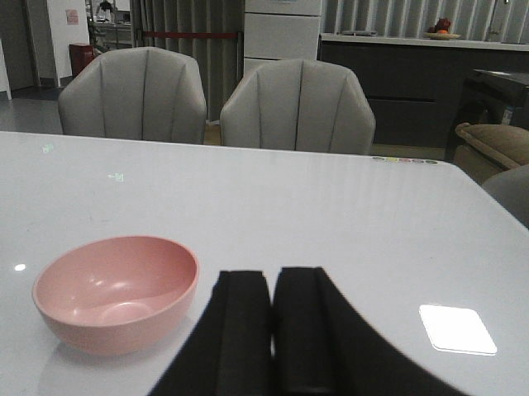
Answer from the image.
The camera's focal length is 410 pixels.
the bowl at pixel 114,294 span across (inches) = 5.4
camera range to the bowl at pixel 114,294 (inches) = 15.1
